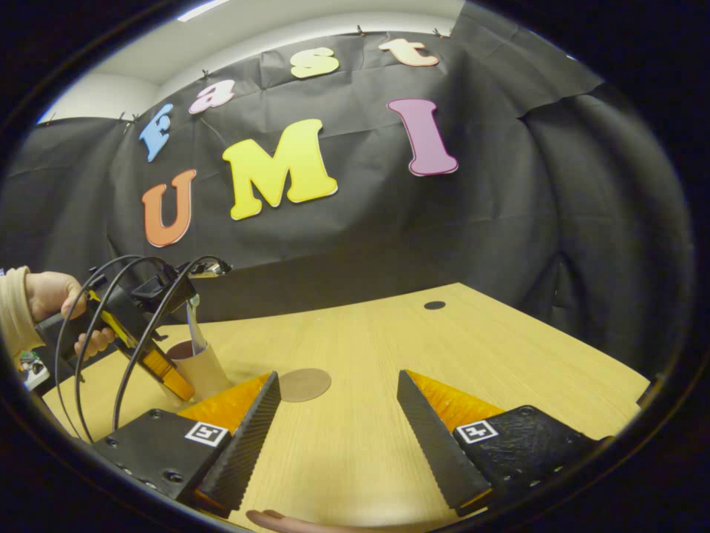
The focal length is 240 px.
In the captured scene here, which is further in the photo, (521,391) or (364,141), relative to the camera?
(364,141)

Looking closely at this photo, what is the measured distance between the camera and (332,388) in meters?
0.30

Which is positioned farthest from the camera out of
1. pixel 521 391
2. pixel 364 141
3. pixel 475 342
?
pixel 364 141

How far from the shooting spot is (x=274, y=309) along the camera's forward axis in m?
0.71

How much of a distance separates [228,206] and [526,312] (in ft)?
3.60

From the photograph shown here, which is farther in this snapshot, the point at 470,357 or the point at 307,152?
the point at 307,152

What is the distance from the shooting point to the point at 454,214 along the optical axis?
0.63 metres

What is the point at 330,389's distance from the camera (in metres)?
0.30

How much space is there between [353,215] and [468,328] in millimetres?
444

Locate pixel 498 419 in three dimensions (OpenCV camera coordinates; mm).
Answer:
(61, 71, 64)

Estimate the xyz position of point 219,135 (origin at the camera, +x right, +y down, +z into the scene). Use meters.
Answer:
(-0.507, -0.580, 0.659)

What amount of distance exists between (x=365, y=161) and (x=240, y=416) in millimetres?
692

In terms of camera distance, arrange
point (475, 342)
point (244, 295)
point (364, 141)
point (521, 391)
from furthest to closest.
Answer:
point (244, 295), point (364, 141), point (475, 342), point (521, 391)

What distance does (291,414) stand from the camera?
0.801ft

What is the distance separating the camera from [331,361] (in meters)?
0.38

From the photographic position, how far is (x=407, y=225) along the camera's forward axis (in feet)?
2.13

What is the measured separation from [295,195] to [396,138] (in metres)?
0.36

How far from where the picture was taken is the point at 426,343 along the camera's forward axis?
39.0 cm

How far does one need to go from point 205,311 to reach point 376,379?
0.69 m

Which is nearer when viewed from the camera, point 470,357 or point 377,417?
point 377,417

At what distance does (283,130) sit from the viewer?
0.64 m

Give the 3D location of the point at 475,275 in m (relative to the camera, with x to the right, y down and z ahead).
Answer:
(0.374, 0.027, 0.664)

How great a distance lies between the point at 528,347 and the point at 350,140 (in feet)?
2.38
